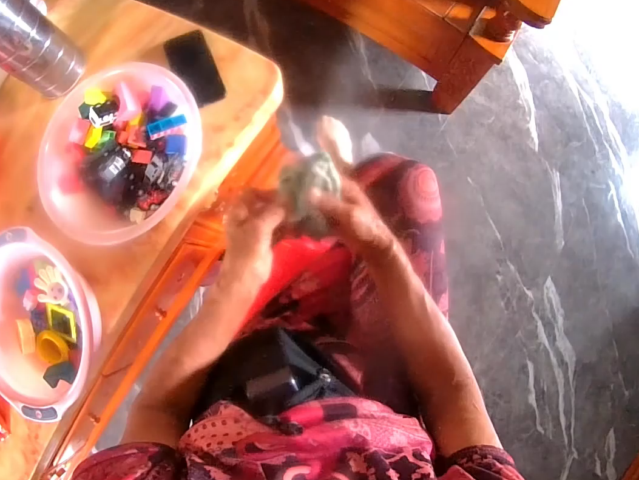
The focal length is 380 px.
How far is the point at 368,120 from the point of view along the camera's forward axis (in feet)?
3.886

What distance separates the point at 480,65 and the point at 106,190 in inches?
38.18

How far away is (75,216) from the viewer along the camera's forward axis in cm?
48.9

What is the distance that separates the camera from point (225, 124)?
572mm

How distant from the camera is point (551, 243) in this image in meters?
1.170

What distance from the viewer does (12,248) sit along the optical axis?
17.52 inches

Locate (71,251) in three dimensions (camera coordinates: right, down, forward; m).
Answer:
(-0.428, 0.016, 0.547)

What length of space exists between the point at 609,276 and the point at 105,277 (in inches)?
68.07

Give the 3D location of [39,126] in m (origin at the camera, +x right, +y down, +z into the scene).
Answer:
(-0.542, -0.236, 0.561)

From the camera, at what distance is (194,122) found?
48.2 centimetres

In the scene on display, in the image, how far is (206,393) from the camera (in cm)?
39.1

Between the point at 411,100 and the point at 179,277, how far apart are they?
92.4 centimetres

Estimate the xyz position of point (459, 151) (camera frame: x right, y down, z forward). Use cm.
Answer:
(47.7, -29.8, 117.9)

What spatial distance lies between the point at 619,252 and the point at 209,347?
1.668m

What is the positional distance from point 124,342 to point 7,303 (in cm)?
34.8

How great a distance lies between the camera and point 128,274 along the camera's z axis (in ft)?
1.812

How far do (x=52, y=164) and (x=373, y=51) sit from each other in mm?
1107

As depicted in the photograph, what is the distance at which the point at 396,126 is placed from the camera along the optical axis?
1.174m
